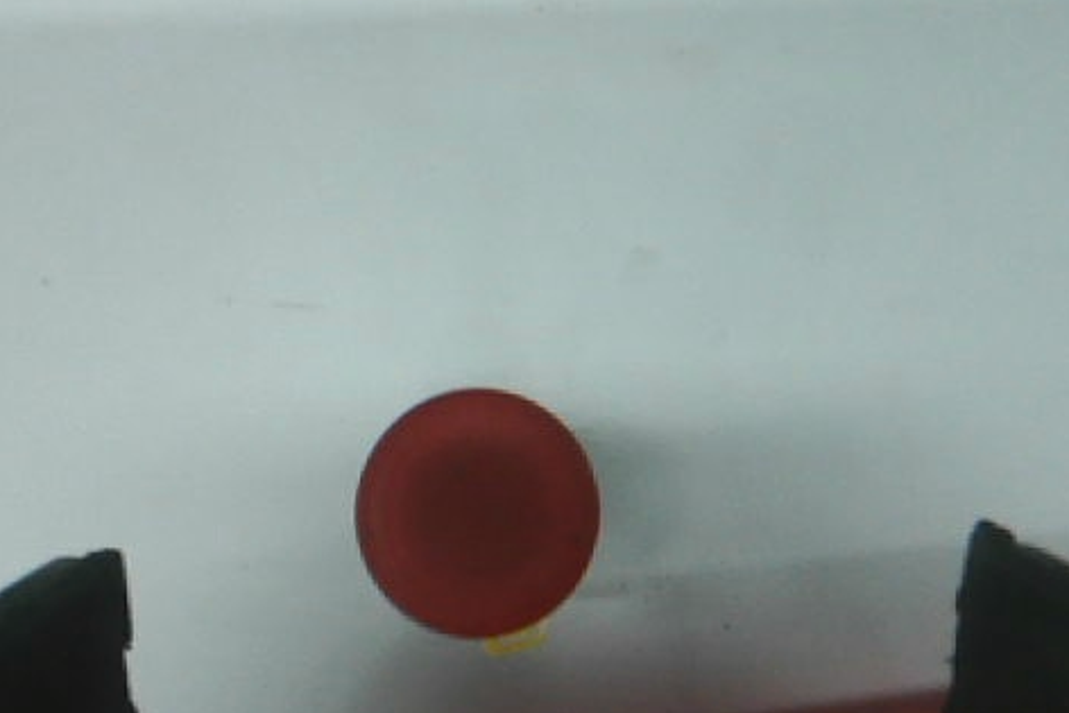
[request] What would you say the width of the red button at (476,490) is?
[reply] 38 millimetres.
